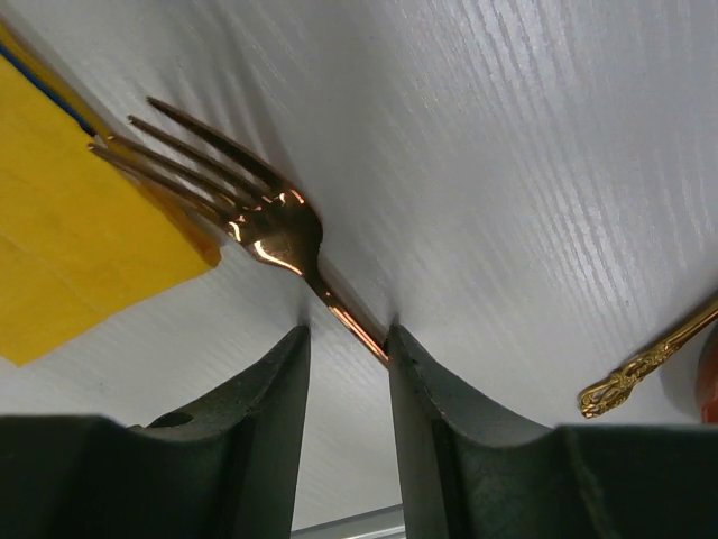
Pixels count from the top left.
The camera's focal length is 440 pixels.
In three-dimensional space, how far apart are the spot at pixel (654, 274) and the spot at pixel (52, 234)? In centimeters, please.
17.5
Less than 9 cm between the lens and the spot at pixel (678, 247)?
No.
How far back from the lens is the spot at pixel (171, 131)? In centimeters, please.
9.9
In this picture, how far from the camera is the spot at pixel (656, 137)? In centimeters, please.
10.5
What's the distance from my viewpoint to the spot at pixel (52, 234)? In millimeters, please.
114
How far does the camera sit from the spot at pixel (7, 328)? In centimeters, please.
13.9
